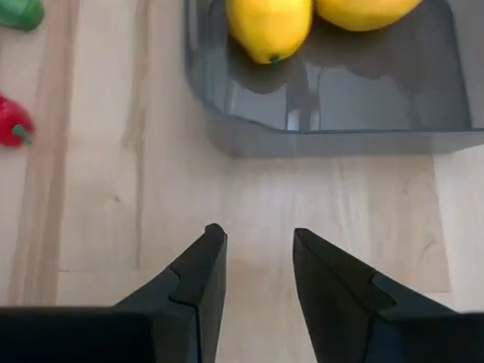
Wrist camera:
Q1. How far apart are the fingertips and the green pepper? A rough figure will do.
A1. about 21 cm

Q2. how much further does the gripper need to advance to be level with the lemon @ 269,23
A rough figure will do.
A2. about 10 cm

Q3. Is the gripper lined up with the lemon @ 269,23 to within 5 cm? Return a boolean.
A3. false

